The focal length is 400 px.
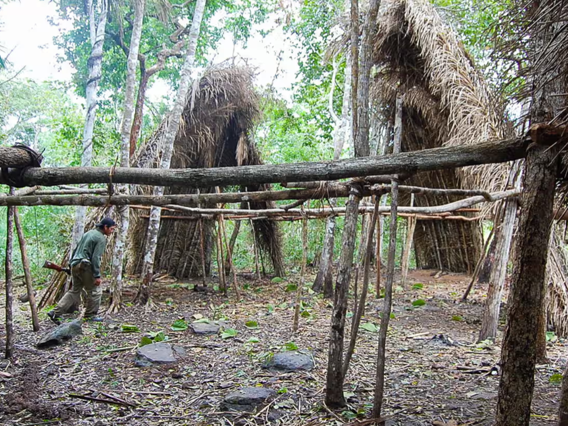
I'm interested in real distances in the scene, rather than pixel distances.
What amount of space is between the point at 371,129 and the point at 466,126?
15.5ft

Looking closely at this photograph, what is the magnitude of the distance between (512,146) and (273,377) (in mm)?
3056

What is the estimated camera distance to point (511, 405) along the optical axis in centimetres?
197

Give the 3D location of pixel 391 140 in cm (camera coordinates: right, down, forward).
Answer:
(257, -172, 936)

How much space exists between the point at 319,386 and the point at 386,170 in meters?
2.30

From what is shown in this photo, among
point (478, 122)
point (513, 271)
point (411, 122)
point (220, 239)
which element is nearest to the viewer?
point (513, 271)

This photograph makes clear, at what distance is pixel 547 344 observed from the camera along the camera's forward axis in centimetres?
501

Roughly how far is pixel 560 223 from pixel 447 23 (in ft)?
19.3

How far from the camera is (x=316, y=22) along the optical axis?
1107 cm

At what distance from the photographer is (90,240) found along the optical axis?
624 cm

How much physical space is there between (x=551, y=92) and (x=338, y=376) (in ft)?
7.98

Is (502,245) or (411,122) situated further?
(411,122)

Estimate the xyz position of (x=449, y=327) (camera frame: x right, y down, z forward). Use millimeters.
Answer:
(2523, 1752, 5971)

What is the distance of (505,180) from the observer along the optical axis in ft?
17.1

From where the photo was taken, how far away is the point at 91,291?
20.4 ft

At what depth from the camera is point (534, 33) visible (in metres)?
2.41

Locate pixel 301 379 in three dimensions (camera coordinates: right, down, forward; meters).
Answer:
(0.17, 1.63, 3.87)

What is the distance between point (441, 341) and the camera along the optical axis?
520 cm

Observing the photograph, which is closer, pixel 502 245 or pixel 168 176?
pixel 168 176

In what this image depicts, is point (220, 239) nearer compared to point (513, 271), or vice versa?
point (513, 271)

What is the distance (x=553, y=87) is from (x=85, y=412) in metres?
4.02

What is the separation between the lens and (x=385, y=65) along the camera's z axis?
8.73 m

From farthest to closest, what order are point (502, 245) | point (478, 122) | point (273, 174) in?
point (478, 122) → point (502, 245) → point (273, 174)
